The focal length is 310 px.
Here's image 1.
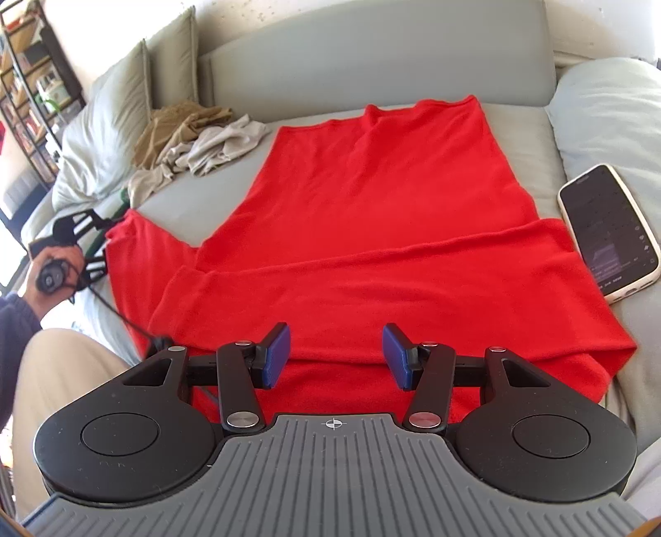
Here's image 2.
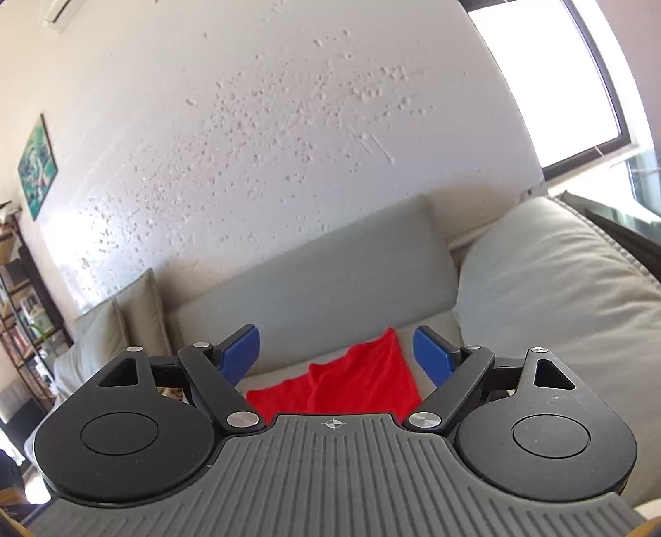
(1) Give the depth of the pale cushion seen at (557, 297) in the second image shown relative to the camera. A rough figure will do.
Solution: About 0.34 m.
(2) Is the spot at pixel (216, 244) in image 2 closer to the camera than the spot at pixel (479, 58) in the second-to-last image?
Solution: No.
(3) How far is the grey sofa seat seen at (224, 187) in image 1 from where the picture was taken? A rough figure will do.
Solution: About 0.49 m.
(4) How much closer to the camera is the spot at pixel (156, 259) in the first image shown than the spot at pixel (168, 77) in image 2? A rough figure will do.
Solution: 0.40 m.
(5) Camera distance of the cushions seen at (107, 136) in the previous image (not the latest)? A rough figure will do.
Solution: About 0.72 m.
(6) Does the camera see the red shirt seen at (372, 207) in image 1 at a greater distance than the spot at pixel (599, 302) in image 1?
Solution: Yes.
